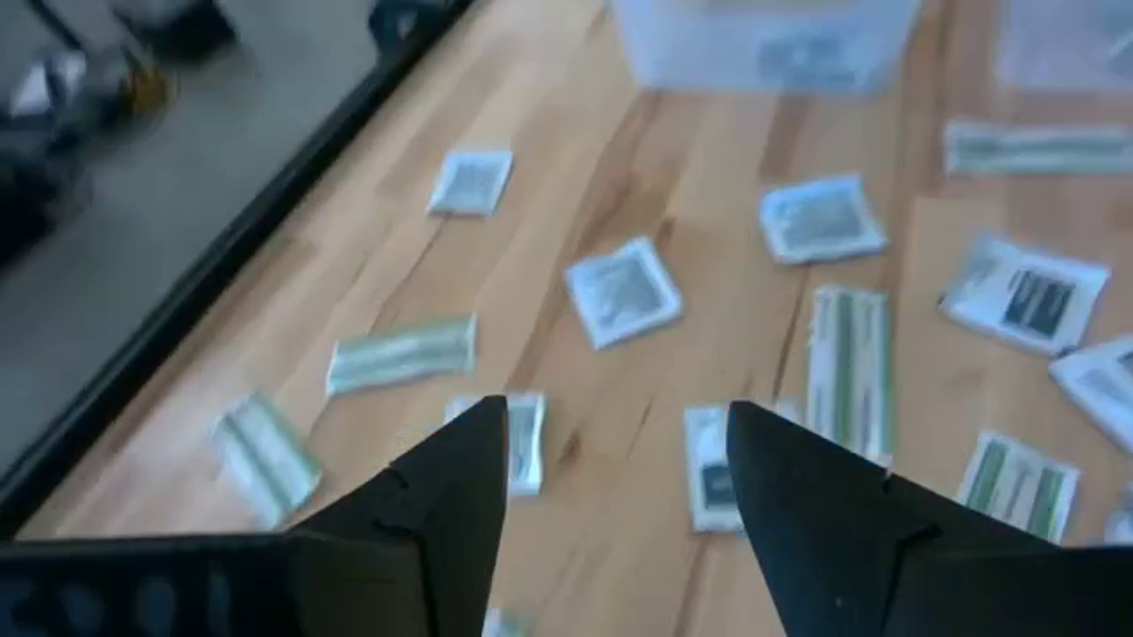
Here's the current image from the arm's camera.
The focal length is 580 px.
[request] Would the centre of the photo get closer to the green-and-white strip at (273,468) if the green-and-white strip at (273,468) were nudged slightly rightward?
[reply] yes
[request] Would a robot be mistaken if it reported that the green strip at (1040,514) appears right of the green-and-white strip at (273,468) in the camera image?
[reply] no
